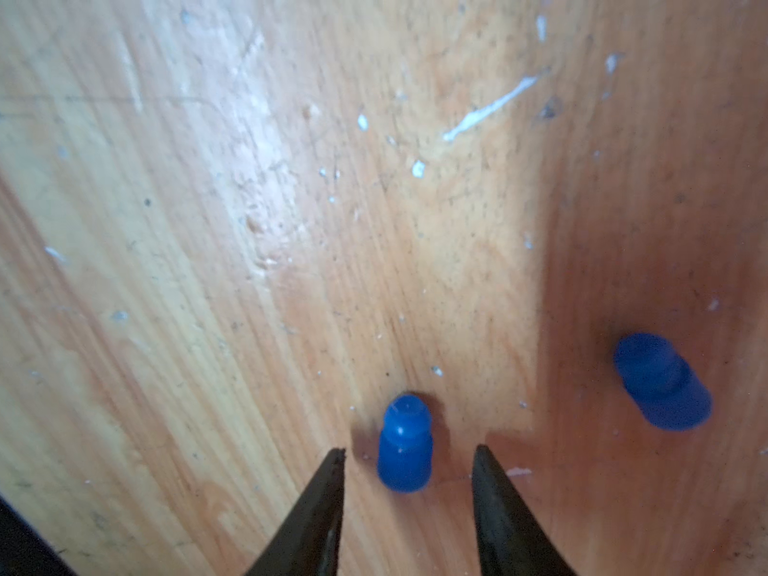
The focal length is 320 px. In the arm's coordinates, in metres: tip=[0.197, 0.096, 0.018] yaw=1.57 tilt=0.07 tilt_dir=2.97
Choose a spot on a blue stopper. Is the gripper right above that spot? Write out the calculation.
Blue stopper: pixel (404, 444)
Spot straight below the gripper: (411, 464)
Gap right in the picture ≈ -0.002 m
Gap up in the picture ≈ 0.012 m
Picture right, in the arm's axes = (cos(yaw), sin(yaw)) = (cos(1.57), sin(1.57)) = (0.001, 1.000)
Picture up, in the arm's axes = (-sin(yaw), cos(yaw)) = (-1.000, 0.001)
Move = gap right × picture right + gap up × picture up = -0.002 × (0.001, 1.000) + 0.012 × (-1.000, 0.001) = (-0.012, -0.002) m
Target = tip + move = (0.197, 0.096) + (-0.012, -0.002) = (0.185, 0.094) m
Distance to move = √((-0.012)² + (-0.002)²) = 0.012 m
Lined up (within 0.02 m)? 0.012 < 0.02, so yes
